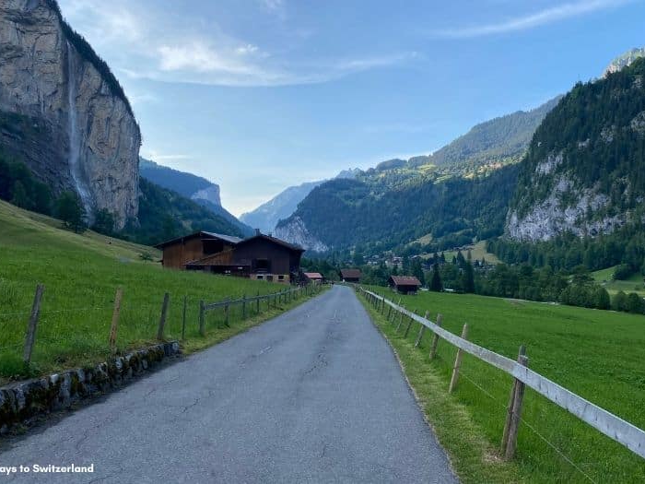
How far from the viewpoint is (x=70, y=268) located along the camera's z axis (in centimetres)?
2931

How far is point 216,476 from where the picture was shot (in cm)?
605

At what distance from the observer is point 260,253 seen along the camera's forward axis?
79.1 metres

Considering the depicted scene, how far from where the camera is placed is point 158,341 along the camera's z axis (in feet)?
49.5

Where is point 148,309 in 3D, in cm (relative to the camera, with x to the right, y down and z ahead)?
(-691, 268, 2019)

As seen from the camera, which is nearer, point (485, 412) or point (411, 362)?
point (485, 412)

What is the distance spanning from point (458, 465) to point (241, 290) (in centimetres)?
3494

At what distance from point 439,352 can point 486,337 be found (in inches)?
543

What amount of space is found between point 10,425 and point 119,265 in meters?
37.8

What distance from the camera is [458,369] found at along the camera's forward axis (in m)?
11.5

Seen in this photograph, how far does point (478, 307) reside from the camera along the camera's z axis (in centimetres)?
7452

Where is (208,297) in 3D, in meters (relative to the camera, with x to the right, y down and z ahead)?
(-6.93, 3.37, 30.89)

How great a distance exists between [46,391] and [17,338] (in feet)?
10.3

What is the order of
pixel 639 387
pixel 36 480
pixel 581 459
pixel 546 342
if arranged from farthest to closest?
pixel 546 342 > pixel 639 387 > pixel 581 459 > pixel 36 480

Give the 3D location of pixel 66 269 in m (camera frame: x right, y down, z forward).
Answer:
(-14.24, 1.55, 28.31)

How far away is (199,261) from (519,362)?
72.5 meters

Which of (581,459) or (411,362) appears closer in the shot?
(581,459)

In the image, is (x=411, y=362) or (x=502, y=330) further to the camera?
(x=502, y=330)

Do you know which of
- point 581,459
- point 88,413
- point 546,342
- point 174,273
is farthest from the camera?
point 174,273

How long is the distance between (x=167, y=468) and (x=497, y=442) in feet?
16.0

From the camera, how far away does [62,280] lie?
24.1 m

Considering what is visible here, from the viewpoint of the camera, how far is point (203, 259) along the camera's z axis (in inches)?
3032

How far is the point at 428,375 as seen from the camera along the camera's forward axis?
44.4ft
